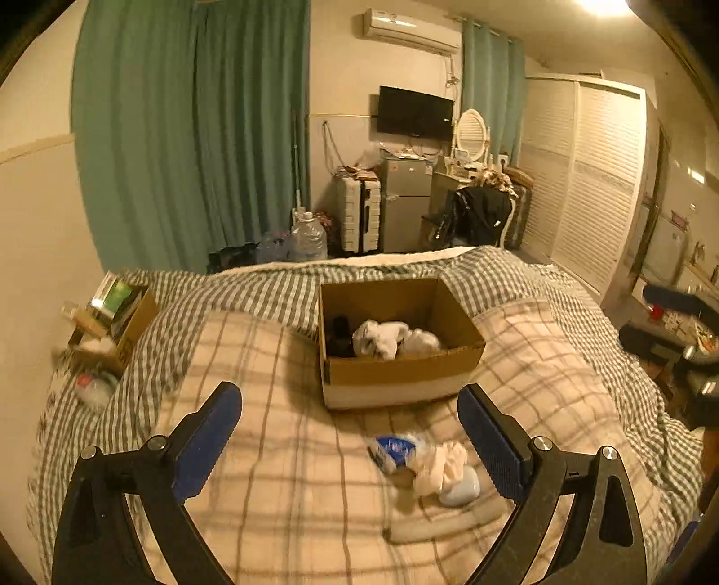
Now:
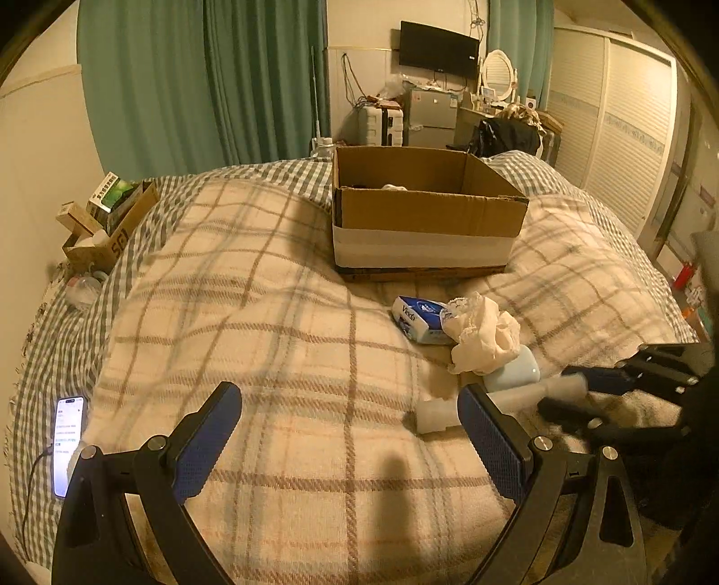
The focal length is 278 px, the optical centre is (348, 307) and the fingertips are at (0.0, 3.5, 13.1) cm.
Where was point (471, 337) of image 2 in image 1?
[424, 477]
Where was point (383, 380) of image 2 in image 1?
[365, 509]
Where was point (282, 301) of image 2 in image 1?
[291, 455]
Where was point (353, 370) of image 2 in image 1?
[345, 505]
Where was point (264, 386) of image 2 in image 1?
[291, 521]
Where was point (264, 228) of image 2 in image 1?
[264, 372]
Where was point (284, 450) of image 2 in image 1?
[310, 558]
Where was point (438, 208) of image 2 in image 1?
[406, 368]
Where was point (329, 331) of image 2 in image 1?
[327, 476]
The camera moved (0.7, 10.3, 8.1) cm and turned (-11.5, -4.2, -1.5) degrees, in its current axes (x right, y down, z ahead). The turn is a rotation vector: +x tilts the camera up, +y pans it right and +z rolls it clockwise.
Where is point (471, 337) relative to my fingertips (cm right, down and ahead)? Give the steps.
Match in image 1: (424, 477)
Lens distortion: too large to triangulate
Depth by eye ≈ 17.5 cm
Right of the camera ≈ 8.3 cm
Down from the camera ≈ 2.0 cm
From the fingertips = (right, down, depth) - fingertips = (8.3, 2.0, 17.5) - (0.0, 3.5, 13.1) = (8.3, -1.5, 4.4) cm
If I closed now, would that point be between the fingertips? no
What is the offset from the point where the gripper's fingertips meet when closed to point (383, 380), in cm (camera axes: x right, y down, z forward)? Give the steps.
Match in image 1: (365, 509)
Lens distortion: too large to triangulate
Depth by eye ≈ 17.2 cm
Right of the camera ≈ 2.2 cm
Down from the camera ≈ 4.7 cm
From the fingertips = (right, down, depth) - fingertips = (2.2, 4.7, 17.2) - (0.0, 3.5, 13.1) = (2.2, 1.2, 4.1) cm
If I closed now, would that point be between the fingertips? no
